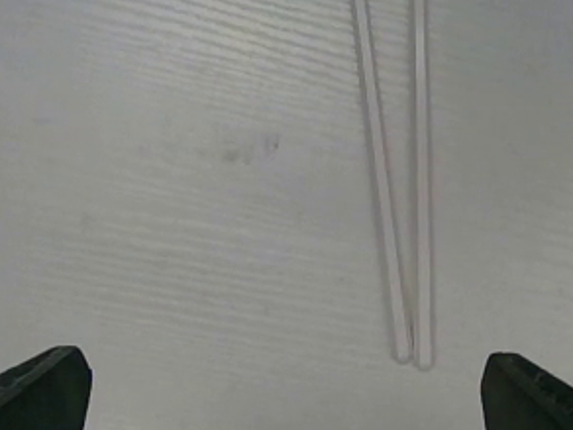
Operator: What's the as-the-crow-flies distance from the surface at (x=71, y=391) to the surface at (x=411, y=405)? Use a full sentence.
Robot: The 3D distance between the surface at (x=71, y=391) and the surface at (x=411, y=405) comes to 17.3 cm.
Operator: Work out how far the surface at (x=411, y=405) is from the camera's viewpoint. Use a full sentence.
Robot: The surface at (x=411, y=405) is at a depth of 28.6 cm.
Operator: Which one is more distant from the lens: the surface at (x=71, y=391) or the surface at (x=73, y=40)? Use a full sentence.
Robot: Between the surface at (x=71, y=391) and the surface at (x=73, y=40), the more distant from the lens is the surface at (x=73, y=40).
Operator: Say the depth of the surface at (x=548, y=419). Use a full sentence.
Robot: The estimated depth of the surface at (x=548, y=419) from the camera is 10.7 cm.
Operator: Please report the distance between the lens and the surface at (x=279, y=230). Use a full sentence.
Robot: From the lens, the surface at (x=279, y=230) is about 28.8 cm away.
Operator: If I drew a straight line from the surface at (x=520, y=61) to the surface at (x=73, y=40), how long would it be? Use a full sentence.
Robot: The real-world distance between the surface at (x=520, y=61) and the surface at (x=73, y=40) is approximately 16.6 cm.
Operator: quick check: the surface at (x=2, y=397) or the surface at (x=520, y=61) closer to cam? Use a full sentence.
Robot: Checking the surface at (x=2, y=397) against the surface at (x=520, y=61), the one with less depth is the surface at (x=2, y=397).
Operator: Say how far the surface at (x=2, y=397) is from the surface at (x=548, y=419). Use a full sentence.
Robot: The real-world distance between the surface at (x=2, y=397) and the surface at (x=548, y=419) is approximately 8.0 cm.
